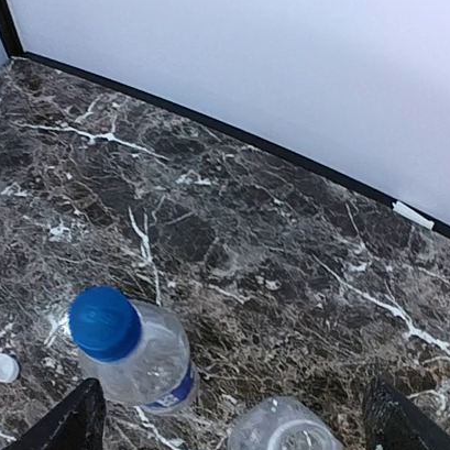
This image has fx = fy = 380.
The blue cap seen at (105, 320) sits 145 mm from the camera.
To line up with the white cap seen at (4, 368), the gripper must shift left.
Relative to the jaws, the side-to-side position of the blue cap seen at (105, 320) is 53 mm left.
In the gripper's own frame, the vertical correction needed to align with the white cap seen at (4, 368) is 205 mm down.
